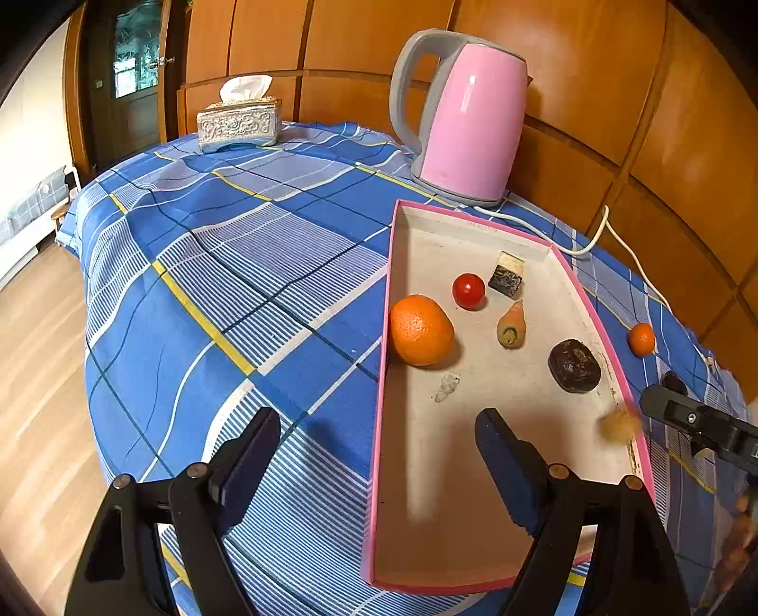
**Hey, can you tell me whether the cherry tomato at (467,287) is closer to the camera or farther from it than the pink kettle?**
Closer

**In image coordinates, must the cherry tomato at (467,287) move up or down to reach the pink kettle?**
Up

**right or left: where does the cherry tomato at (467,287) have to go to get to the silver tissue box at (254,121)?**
Left

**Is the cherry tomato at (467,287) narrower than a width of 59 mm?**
Yes

